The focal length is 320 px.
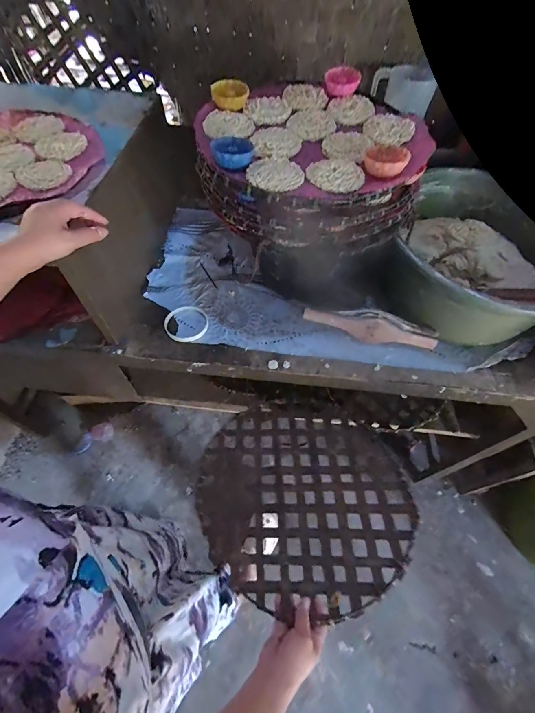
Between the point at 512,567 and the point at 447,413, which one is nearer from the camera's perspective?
the point at 447,413

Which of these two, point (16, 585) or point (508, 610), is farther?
point (508, 610)

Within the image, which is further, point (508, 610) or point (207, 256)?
point (508, 610)

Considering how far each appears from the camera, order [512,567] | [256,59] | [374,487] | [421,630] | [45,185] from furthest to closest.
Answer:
[512,567]
[421,630]
[256,59]
[374,487]
[45,185]

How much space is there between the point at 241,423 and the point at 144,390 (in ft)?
1.16

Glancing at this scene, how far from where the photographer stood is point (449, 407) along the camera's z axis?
0.89 meters

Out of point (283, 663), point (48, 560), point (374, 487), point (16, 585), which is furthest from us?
point (374, 487)

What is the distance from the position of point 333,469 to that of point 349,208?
1.504 ft

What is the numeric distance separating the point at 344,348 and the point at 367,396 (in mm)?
277

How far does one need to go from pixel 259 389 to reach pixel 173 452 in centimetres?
58.6

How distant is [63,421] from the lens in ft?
4.38

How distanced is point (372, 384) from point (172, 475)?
36.46 inches

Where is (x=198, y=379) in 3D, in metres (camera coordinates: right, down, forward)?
(-0.199, 0.066, 0.919)

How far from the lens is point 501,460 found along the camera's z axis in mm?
1081

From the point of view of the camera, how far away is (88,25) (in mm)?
794

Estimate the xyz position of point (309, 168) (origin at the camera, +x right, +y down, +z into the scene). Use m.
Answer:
(0.060, -0.271, 0.462)

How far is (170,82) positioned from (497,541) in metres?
1.81

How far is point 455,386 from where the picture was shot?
0.62 m

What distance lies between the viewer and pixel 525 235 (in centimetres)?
74.4

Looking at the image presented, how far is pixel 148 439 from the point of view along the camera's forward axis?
1.29m

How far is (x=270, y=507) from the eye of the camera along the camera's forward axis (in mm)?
579

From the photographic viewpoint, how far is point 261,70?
0.79 meters

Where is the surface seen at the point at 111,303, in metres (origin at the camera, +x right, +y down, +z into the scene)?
(-0.344, -0.116, 0.708)
